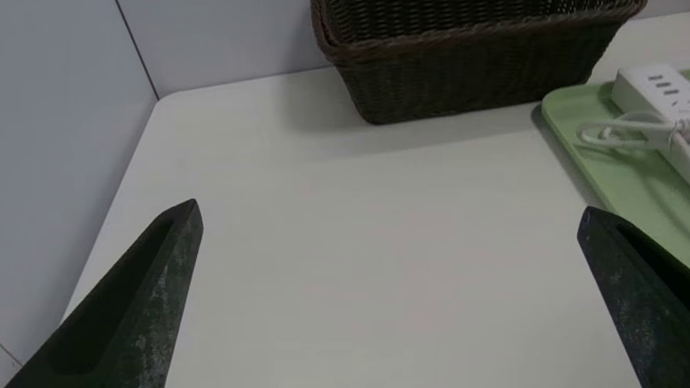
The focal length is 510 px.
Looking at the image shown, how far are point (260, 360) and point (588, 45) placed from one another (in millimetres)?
393

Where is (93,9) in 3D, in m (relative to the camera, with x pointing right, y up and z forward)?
(-0.259, 0.190, 0.541)

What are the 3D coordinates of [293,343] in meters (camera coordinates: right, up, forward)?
(-0.034, -0.100, 0.335)

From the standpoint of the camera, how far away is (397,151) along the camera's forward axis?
19.29 inches

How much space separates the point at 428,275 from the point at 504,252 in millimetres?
59

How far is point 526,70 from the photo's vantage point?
0.48m

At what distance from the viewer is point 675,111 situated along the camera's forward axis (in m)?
0.42

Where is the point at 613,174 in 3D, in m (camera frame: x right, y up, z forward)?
(0.221, 0.016, 0.416)

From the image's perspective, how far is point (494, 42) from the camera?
0.45 m

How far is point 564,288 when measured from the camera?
336 mm

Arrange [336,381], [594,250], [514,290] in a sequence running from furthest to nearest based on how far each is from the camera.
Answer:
[514,290] > [336,381] > [594,250]

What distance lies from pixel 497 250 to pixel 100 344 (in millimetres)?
331

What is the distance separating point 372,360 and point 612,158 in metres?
0.28

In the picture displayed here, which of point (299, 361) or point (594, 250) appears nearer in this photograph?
point (594, 250)

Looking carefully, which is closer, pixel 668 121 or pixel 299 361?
pixel 299 361

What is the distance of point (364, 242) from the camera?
0.40 m

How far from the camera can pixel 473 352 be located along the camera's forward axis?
30.9 cm

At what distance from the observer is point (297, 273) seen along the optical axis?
15.14 inches

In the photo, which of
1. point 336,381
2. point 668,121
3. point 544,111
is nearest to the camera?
point 336,381

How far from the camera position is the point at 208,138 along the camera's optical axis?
0.56m

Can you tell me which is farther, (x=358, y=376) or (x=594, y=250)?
(x=358, y=376)

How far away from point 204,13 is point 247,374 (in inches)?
17.54

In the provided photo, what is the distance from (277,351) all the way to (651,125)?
0.33 metres
